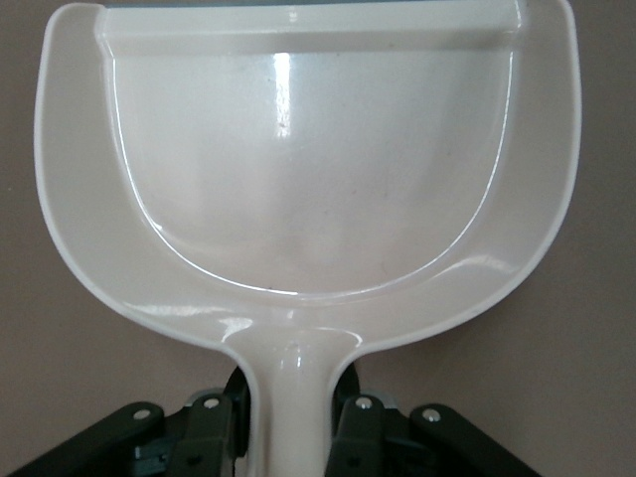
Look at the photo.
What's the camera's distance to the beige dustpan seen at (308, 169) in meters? 0.190 metres
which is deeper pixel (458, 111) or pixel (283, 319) Pixel (458, 111)
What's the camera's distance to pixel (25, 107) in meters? 0.205 metres
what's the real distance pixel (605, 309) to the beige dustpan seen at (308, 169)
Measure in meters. 0.163 metres
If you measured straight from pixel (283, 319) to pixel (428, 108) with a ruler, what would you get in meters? 0.123 metres
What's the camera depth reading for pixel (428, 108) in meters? 0.189 metres
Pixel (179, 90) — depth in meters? 0.193 metres
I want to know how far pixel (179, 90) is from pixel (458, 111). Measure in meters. 0.140 metres
